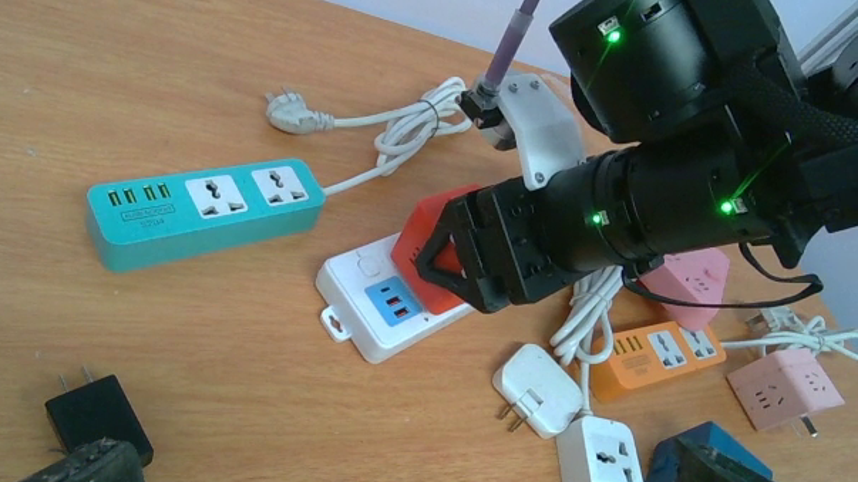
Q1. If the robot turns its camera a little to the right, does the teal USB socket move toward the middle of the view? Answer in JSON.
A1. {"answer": "no"}

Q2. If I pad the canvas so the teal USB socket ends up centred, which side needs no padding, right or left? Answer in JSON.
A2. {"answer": "right"}

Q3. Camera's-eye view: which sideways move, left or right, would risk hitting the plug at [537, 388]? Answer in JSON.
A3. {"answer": "right"}

